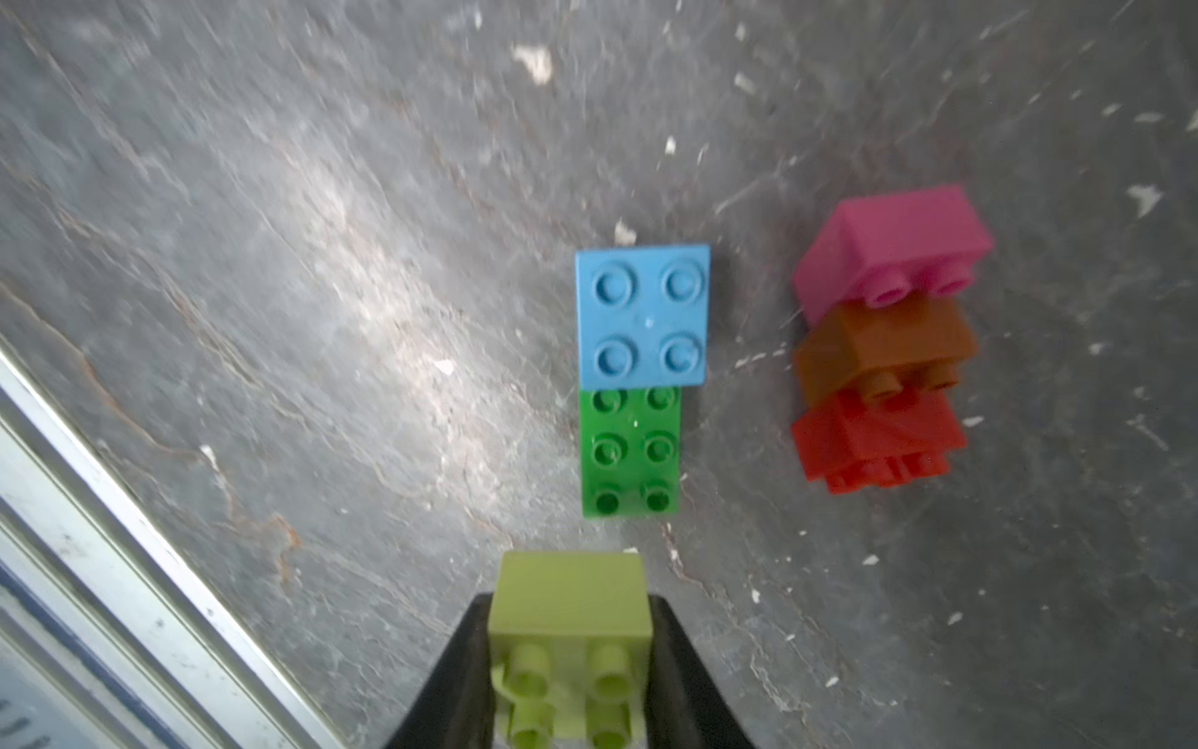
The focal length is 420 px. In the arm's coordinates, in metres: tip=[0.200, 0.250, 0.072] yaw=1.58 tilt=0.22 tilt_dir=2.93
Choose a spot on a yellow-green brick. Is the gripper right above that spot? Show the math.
Yellow-green brick: pixel (571, 593)
Spot straight below the gripper: (579, 615)
Gap right in the picture: about -0.002 m
Gap up in the picture: about 0.012 m
Picture right, in the arm's axes = (cos(yaw), sin(yaw)) = (cos(1.58), sin(1.58)) = (-0.009, 1.000)
Picture up, in the arm's axes = (-sin(yaw), cos(yaw)) = (-1.000, -0.009)
Move = gap right * picture right + gap up * picture up = -0.002 * (-0.009, 1.000) + 0.012 * (-1.000, -0.009) = (-0.012, -0.002) m
New position = tip + move = (0.200, 0.250) + (-0.012, -0.002) = (0.188, 0.248) m
Length of the move = sqrt((-0.012)^2 + (-0.002)^2) = 0.012 m
Lined up (within 0.02 m)? 0.012 < 0.02, so yes
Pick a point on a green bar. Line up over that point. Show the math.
Green bar: pixel (632, 454)
Spot straight below the gripper: (579, 615)
Gap right in the picture: about 0.019 m
Gap up in the picture: about 0.018 m
Picture right, in the arm's axes = (cos(yaw), sin(yaw)) = (cos(1.58), sin(1.58)) = (-0.009, 1.000)
Picture up, in the arm's axes = (-sin(yaw), cos(yaw)) = (-1.000, -0.009)
Move = gap right * picture right + gap up * picture up = 0.019 * (-0.009, 1.000) + 0.018 * (-1.000, -0.009) = (-0.018, 0.019) m
New position = tip + move = (0.200, 0.250) + (-0.018, 0.019) = (0.182, 0.269) m
Length of the move = sqrt((-0.018)^2 + 0.019^2) = 0.026 m
Lined up to begin with (within 0.02 m)? 0.026 >= 0.02, so no
